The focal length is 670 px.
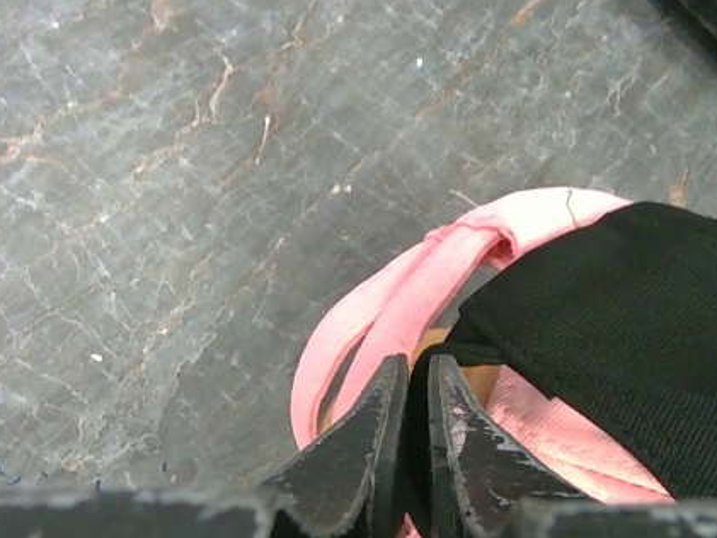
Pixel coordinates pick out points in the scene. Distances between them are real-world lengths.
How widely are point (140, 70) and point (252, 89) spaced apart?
0.07 meters

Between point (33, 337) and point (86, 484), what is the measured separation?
8.0cm

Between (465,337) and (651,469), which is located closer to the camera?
(651,469)

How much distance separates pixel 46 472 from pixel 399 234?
0.738 ft

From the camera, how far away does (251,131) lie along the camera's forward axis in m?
0.41

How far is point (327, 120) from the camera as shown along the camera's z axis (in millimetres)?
420

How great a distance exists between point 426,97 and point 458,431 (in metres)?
0.37

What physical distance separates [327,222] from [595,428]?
10.99 inches

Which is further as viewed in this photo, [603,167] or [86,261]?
[603,167]

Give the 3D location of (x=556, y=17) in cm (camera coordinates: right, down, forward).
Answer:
(14.4, -18.3, 47.3)

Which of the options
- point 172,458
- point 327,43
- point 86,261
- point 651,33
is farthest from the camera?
point 651,33

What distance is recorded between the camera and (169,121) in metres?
0.40

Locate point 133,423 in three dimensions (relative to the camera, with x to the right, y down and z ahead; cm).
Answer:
(-11.5, 7.9, 35.3)

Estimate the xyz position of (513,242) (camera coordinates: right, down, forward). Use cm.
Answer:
(4.1, -0.7, 17.1)

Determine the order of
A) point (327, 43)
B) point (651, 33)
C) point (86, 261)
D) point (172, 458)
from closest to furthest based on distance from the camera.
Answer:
point (172, 458) < point (86, 261) < point (327, 43) < point (651, 33)

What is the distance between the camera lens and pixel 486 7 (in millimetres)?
466

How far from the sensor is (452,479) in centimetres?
8.1

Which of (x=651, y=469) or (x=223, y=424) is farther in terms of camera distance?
(x=223, y=424)

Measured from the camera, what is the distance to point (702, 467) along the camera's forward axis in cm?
12.6

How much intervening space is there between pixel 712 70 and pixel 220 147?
0.37 metres

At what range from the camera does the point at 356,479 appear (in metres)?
0.08

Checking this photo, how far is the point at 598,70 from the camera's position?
1.526ft

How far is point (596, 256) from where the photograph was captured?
0.16 meters
